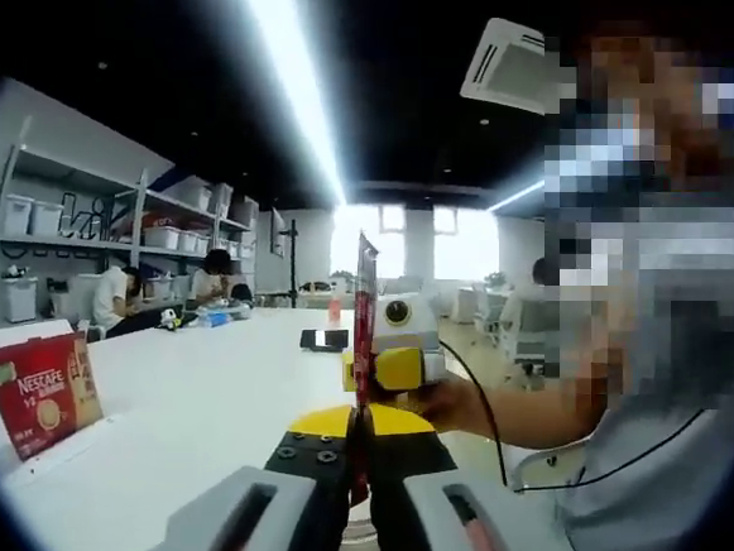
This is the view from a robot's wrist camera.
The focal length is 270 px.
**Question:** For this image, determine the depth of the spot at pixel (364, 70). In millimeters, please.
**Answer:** About 1707 millimeters from the camera.

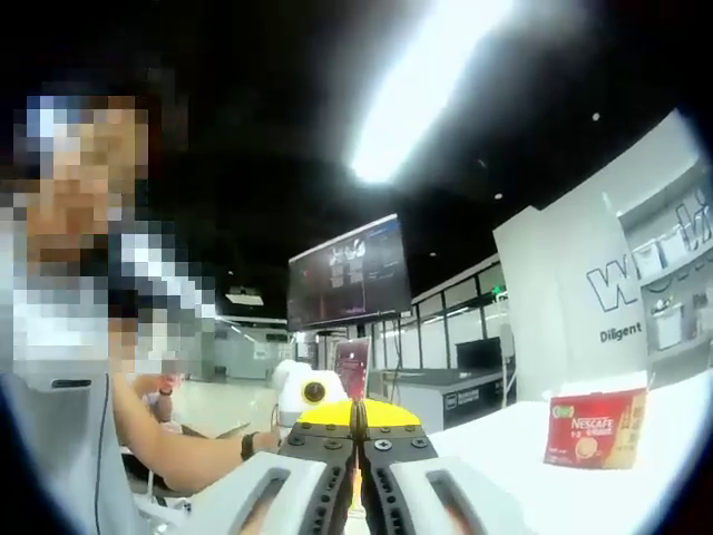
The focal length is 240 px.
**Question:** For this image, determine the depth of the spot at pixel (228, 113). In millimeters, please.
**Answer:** About 1248 millimeters from the camera.

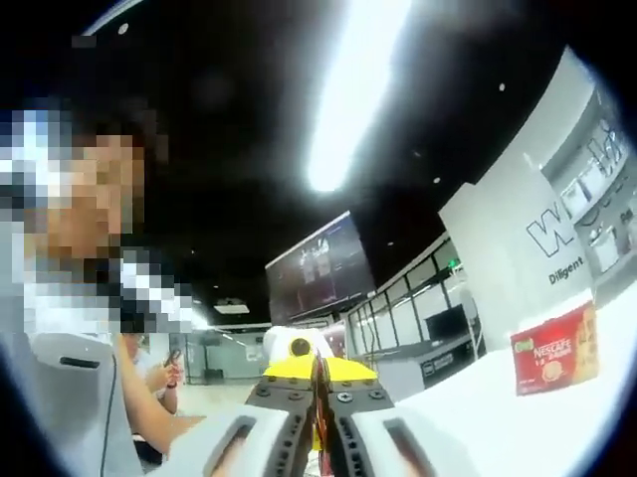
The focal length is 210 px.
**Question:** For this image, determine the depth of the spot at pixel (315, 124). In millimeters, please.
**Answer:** About 1565 millimeters from the camera.

